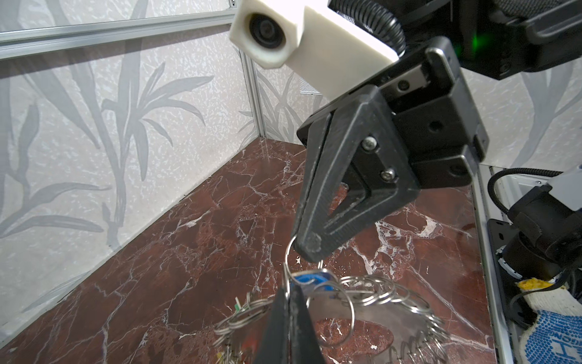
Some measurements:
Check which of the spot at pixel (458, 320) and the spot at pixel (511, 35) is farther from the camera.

The spot at pixel (458, 320) sits farther back.

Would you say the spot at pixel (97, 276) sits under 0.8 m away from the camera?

yes

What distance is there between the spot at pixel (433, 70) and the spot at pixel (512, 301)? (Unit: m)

About 0.413 m apart.

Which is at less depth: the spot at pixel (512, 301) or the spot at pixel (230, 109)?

The spot at pixel (512, 301), by the look of it.

